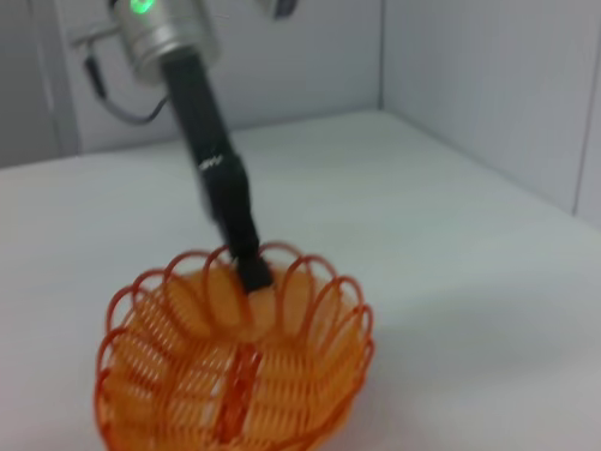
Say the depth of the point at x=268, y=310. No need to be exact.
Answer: 45 cm.
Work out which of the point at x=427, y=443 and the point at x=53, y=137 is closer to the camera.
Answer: The point at x=427, y=443.
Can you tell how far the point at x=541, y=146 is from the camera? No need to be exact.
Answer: 67 cm.
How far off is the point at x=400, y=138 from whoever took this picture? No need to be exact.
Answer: 86 cm.
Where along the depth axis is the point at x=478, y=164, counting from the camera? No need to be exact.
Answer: 77 cm.
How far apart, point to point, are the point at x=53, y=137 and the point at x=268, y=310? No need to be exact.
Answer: 79 cm.
